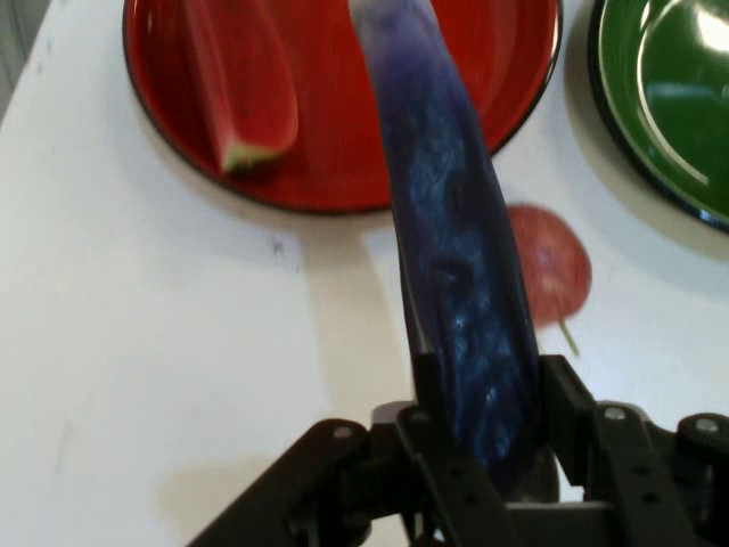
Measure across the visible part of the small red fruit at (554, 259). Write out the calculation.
True size ~ 5.5 cm
Edges: (542, 207), (567, 317)
Size in the image = sqrt((567 - 542)**2 + (317 - 207)**2) = 113 px
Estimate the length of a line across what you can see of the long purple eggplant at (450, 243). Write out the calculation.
True size ~ 3.0 cm
Edges: (398, 252), (512, 233)
Size in the image = sqrt((512 - 398)**2 + (252 - 233)**2) = 116 px
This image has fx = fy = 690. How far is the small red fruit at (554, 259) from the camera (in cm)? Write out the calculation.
Distance = focal length * true size / size in the image = 690 * 5.5 / 113 = 33.6 cm
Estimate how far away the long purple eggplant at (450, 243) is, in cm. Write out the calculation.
Distance = focal length * true size / size in the image = 690 * 3.0 / 116 = 17.8 cm
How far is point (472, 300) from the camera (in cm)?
17.4
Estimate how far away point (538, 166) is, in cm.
39.5
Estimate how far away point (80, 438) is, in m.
0.369
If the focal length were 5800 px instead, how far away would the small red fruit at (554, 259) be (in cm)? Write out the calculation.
Distance = focal length * true size / size in the image = 5800 * 5.5 / 113 = 282.3 cm
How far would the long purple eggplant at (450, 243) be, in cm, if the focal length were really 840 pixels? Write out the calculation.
Distance = focal length * true size / size in the image = 840 * 3.0 / 116 = 21.7 cm
